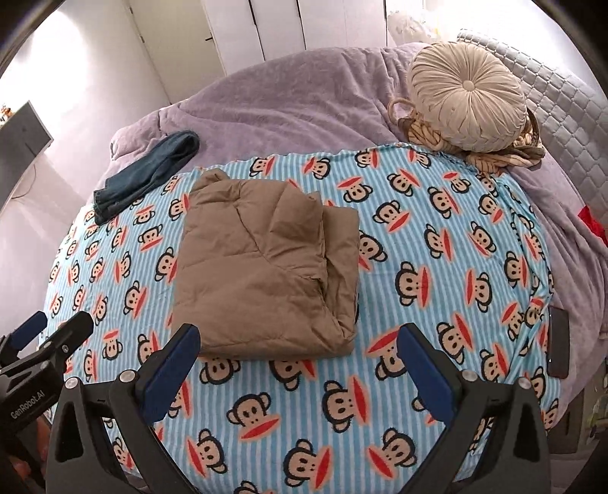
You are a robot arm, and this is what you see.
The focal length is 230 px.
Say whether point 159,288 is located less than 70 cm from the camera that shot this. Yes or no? yes
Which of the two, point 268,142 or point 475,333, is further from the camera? point 268,142
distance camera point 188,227 approximately 37.7 cm
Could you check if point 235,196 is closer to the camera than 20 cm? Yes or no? no
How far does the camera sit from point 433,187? approximately 45.8 cm
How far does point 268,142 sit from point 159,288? approximately 51.3 cm
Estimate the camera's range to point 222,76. approximately 178.5 cm
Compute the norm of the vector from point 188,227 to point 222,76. approximately 239.4 cm
